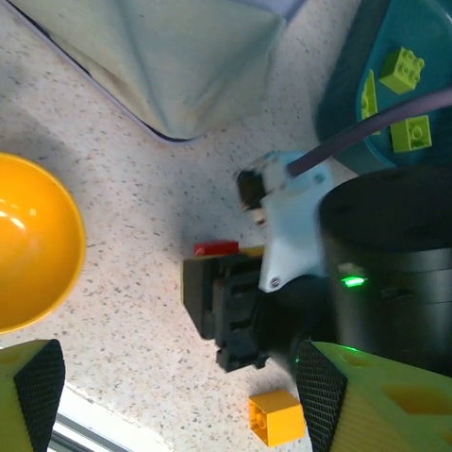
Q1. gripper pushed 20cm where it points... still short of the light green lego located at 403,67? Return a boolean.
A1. True

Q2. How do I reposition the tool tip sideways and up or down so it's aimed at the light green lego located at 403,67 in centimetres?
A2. right 22.2; up 4.8

